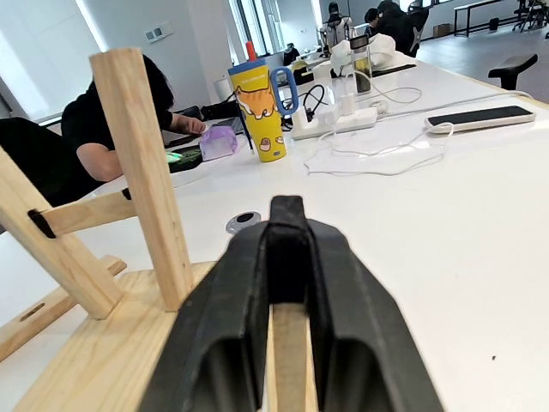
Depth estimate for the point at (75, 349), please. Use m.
0.248m
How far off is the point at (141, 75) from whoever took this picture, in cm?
17.3cm
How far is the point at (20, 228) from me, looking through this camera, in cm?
22.7cm
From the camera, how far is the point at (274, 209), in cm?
9.2cm
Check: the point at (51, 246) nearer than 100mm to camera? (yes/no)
No
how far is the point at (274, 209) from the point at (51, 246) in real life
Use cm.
26.0cm
